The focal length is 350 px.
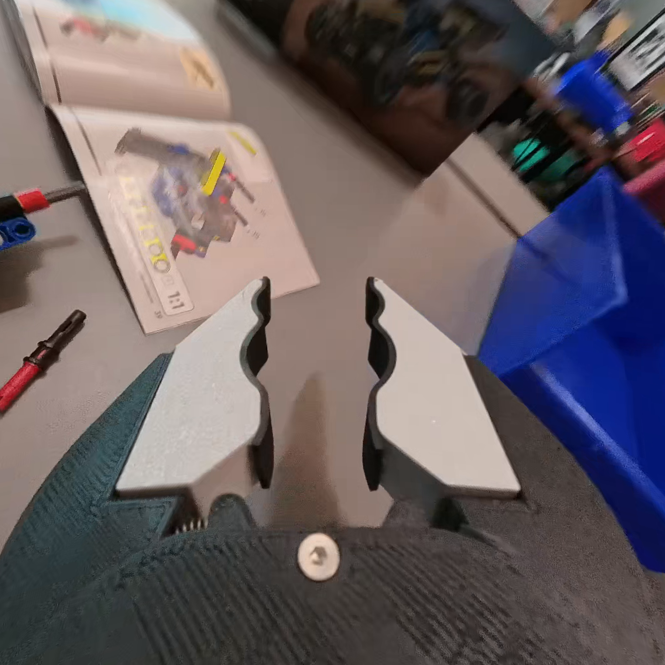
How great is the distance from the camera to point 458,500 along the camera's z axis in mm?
64

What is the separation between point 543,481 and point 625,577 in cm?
1.5

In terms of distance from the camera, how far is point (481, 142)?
0.531m

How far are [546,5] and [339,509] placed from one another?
1802mm

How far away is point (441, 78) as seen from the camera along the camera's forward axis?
29.0 centimetres

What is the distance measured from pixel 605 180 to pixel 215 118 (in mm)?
339

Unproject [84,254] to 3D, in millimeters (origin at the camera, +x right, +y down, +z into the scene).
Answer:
(-107, -34, 145)

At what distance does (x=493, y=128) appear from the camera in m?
2.243

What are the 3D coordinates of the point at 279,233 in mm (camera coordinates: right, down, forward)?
(-33, -61, 209)

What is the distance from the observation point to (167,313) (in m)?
0.154

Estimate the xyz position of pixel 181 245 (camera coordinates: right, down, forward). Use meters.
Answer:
(-0.075, -0.044, 0.169)

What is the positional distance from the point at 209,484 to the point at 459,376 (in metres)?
0.060

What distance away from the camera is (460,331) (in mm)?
275

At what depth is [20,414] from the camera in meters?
0.114

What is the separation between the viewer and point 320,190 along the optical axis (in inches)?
10.11

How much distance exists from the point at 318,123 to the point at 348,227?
0.388ft

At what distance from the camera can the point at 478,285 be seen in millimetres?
323
